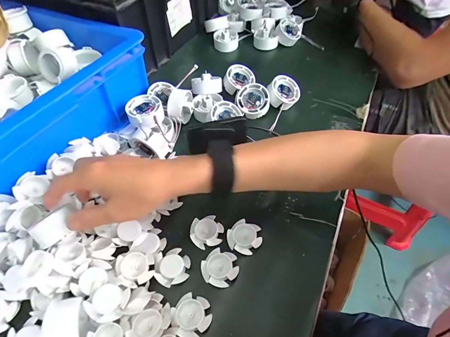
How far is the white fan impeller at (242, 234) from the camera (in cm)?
33.1
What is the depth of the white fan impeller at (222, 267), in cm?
31.1
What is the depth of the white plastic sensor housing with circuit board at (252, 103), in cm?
47.3
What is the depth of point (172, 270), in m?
0.308
